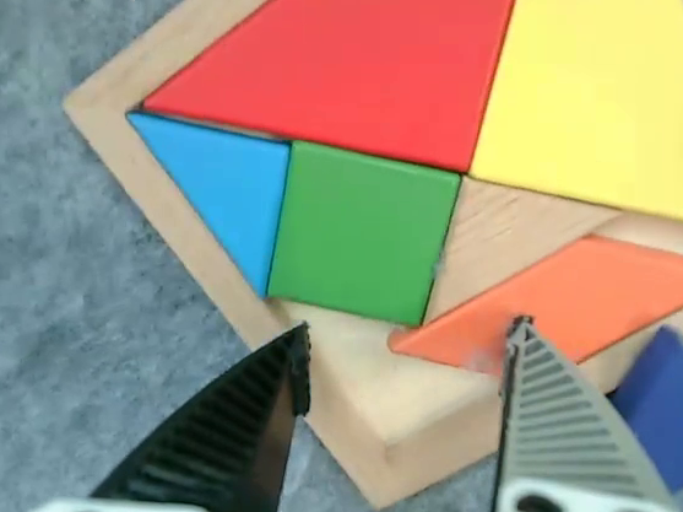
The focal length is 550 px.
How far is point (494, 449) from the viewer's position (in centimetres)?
13.2

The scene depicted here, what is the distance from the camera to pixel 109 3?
11.7 centimetres

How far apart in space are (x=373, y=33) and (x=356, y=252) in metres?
0.044

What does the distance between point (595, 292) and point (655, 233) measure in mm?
17

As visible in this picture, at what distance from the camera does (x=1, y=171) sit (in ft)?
0.421

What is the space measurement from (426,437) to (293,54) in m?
0.095

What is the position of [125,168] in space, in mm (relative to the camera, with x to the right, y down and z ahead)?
(-46, -18, 118)

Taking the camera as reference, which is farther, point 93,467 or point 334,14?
point 93,467

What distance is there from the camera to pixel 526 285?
0.393ft

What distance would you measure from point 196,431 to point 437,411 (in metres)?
0.066

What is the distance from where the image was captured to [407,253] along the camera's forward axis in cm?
11.8

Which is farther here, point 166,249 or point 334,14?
point 166,249

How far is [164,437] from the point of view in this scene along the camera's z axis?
9.0cm

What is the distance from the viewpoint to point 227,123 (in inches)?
4.49

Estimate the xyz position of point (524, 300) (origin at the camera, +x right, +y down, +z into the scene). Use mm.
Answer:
(40, 10, 121)

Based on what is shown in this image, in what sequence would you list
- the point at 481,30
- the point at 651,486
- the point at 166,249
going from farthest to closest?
1. the point at 166,249
2. the point at 481,30
3. the point at 651,486

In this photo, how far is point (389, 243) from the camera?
0.387ft

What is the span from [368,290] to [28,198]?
0.082m

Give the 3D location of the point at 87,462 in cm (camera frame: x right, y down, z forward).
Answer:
(-6.9, 5.6, 15.0)

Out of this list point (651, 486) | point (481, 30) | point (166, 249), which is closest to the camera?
point (651, 486)

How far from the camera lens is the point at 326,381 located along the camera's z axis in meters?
0.134

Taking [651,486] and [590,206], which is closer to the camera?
[651,486]
